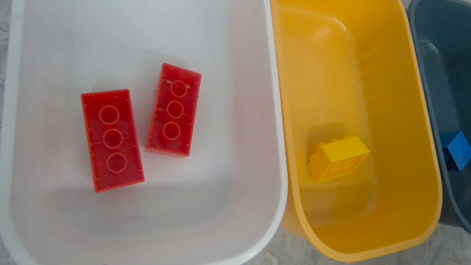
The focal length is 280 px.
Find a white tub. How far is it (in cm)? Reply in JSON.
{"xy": [12, 84], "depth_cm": 14.3}
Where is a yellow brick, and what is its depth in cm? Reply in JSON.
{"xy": [339, 157], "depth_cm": 25.2}
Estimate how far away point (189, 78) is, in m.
0.225
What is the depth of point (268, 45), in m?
0.210
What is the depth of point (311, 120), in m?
0.292
